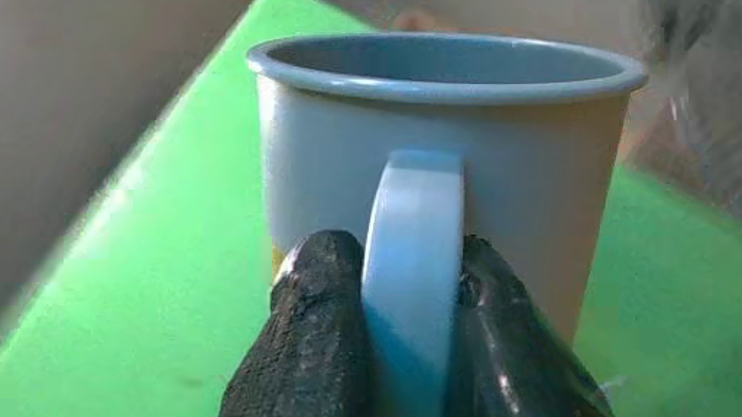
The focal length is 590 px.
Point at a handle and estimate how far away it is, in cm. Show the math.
Position in the image: (414, 252)
Opposite edges: (365, 304), (453, 314)
Span in the image = √((453 − 365)² + (314 − 304)²) = 89 px
Real span ≈ 1.1 cm
Distance = focal length × real span ÷ span in the image = 590 × 1.1 ÷ 89 = 7.3 cm
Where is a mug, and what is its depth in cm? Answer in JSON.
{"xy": [410, 141], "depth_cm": 9.5}
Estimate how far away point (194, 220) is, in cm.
34.6
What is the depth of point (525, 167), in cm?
10.1
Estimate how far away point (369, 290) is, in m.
0.074
